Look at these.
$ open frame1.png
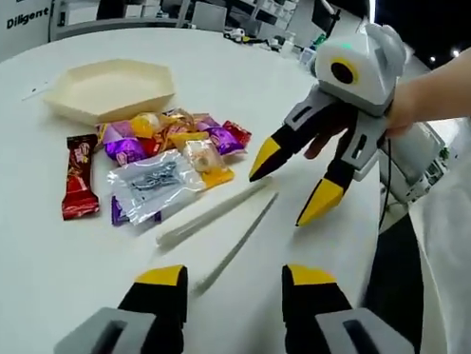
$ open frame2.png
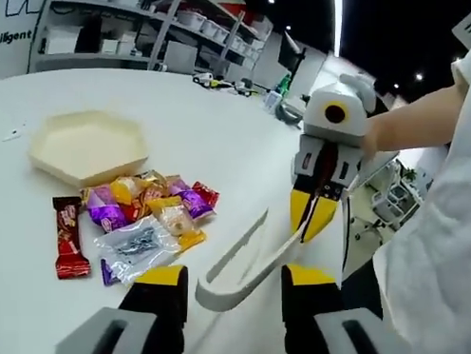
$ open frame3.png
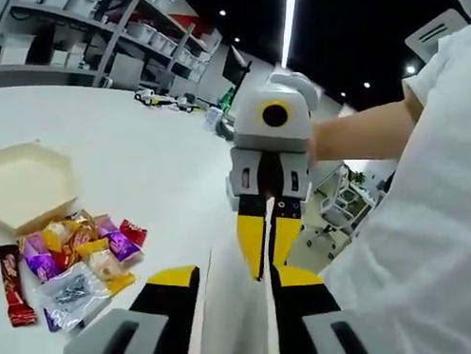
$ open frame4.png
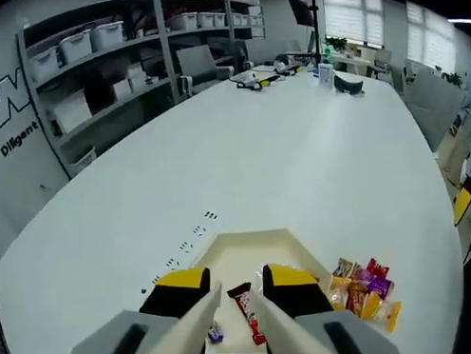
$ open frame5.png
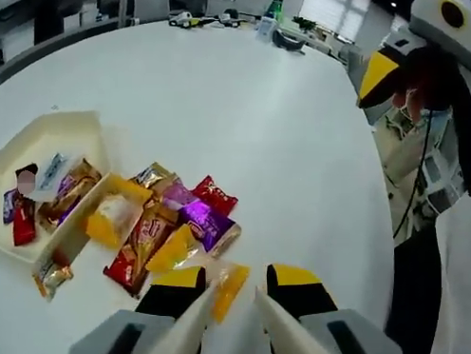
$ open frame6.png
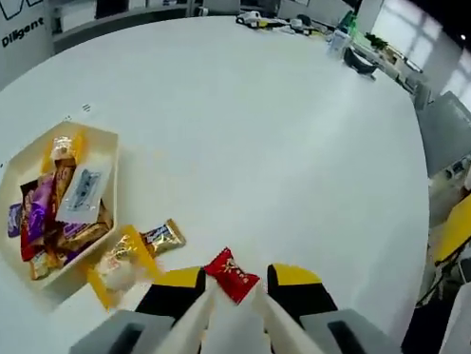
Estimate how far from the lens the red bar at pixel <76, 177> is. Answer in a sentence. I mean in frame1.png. The red bar at pixel <76, 177> appears at a camera distance of 5.4 in.
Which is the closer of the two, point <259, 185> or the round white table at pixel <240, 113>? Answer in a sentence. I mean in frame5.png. Of the two, point <259, 185> and the round white table at pixel <240, 113>, the one nearest the camera is point <259, 185>.
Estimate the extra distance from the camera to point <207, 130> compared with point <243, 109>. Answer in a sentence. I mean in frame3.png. The offset in depth of point <207, 130> relative to point <243, 109> is 40.3 in.
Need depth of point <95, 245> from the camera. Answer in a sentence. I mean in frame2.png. The range from the camera to point <95, 245> is 6.3 in.
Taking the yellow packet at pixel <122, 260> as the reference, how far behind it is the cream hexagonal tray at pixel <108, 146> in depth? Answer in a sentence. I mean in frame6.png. The depth of the cream hexagonal tray at pixel <108, 146> exceeds that of the yellow packet at pixel <122, 260> by 2.4 in.
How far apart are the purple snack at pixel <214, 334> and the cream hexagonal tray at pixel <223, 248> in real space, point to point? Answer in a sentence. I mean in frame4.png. The real-world distance between the purple snack at pixel <214, 334> and the cream hexagonal tray at pixel <223, 248> is approximately 5.8 in.
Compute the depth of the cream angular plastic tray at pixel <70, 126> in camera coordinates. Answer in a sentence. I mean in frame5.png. The image puts the cream angular plastic tray at pixel <70, 126> at a depth of 7.9 in.
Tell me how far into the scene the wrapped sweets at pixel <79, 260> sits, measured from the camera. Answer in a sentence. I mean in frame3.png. The distance between the lens and the wrapped sweets at pixel <79, 260> is 6.5 in.
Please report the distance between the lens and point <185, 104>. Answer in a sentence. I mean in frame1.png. Looking through the camera, point <185, 104> is about 11.7 in away.
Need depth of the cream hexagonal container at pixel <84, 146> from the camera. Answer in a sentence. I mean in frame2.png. The cream hexagonal container at pixel <84, 146> has a depth from the camera of 10.3 in.
